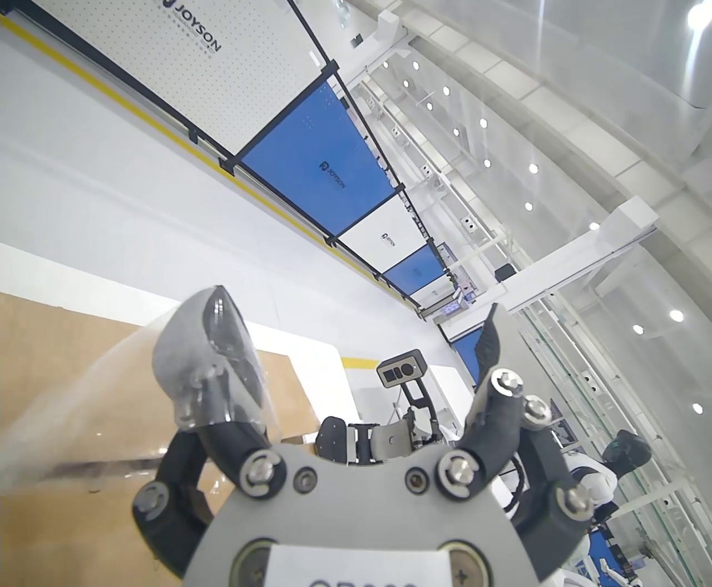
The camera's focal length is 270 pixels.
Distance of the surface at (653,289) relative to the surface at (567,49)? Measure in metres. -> 5.756 metres
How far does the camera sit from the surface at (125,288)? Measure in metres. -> 0.390 metres
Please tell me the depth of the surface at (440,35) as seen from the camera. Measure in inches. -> 277.1 inches
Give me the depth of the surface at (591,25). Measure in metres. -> 4.478 metres
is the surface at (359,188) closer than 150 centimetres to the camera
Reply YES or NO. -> NO
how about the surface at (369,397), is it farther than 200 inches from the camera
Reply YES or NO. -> NO
